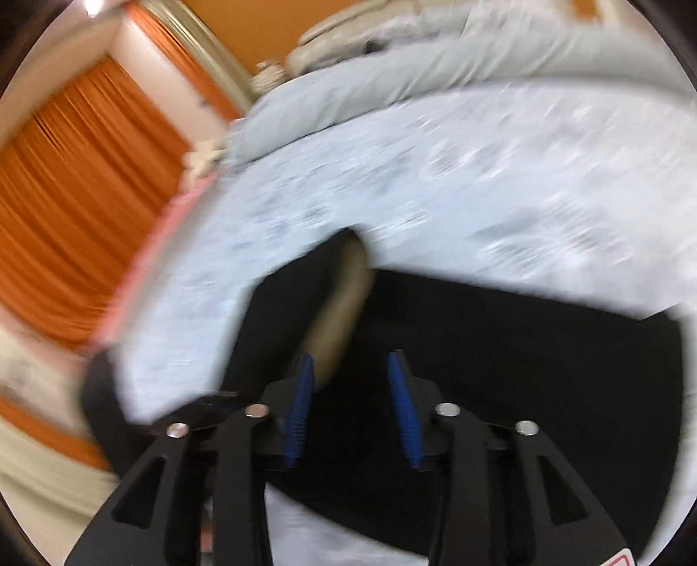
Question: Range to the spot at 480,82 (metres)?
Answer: about 0.465 metres

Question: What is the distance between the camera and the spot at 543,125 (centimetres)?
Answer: about 28.5 centimetres

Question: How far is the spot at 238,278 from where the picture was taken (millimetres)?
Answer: about 439 millimetres

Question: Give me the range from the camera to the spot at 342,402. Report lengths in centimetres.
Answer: about 20.1 centimetres

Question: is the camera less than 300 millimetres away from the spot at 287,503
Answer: yes

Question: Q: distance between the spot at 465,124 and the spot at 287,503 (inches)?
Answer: about 23.0 inches

